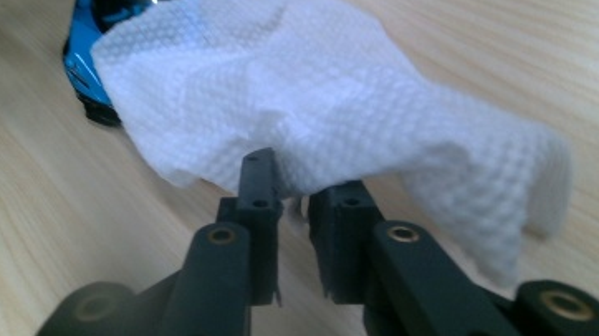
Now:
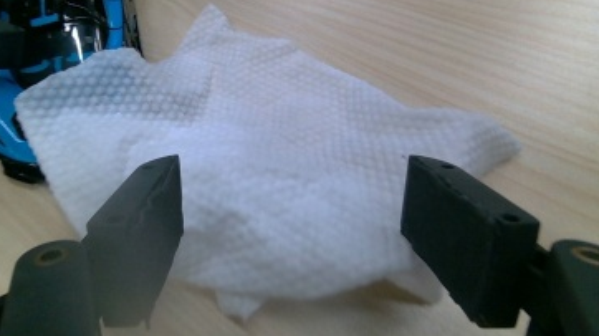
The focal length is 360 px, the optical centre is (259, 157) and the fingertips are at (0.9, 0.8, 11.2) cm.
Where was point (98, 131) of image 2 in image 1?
[161, 70]
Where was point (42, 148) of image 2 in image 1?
[114, 90]
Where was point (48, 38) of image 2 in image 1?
out of view
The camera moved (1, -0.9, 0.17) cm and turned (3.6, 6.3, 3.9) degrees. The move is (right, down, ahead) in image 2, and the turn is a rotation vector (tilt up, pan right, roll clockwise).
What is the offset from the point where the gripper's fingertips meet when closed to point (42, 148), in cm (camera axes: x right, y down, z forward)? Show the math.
In image 1: (114, 90)
Lens distortion: small
Without the rotation = (114, 90) rotated by (-3.6, -6.3, -3.9) degrees = (64, 122)
Disparity in y = 122 - 148 = -26 px
Pixels from centre = 122 - 157 = -35 px
Depth = (focal length * move down - pixels from centre * move ahead) / disparity = (360 * (-0.9) - (-35) * 0.17) / (-26) = (-324 - (-5.95)) / (-26) = -318.05 / (-26) = 12.2 cm
Right of the camera = (x - centre x) * depth / focal length = (42 - 259) * 12.2 / 360 = -7.4 cm
Down from the camera = (y - centre y) * depth / focal length = (148 - 157) * 12.2 / 360 = -0.3 cm
From the fingertips = (right, down, depth) - fingertips = (-7.4, -0.3, 12.2) - (0.9, 0.8, 11.2) = (-8.3, -1.1, 1.0) cm
If I closed now, would that point be between the fingertips? no
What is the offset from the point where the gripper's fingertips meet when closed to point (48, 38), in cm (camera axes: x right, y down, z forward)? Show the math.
In image 1: out of view, so can't triangulate
Depth: about 15.3 cm
Right of the camera = (x - centre x) * depth / focal length = (48 - 259) * 15.3 / 360 = -9.0 cm
Down from the camera = (y - centre y) * depth / focal length = (38 - 157) * 15.3 / 360 = -5.1 cm
From the fingertips = (right, down, depth) - fingertips = (-9.0, -5.1, 15.3) - (0.9, 0.8, 11.2) = (-9.9, -5.9, 4.1) cm
If I closed now, would that point be between the fingertips? no
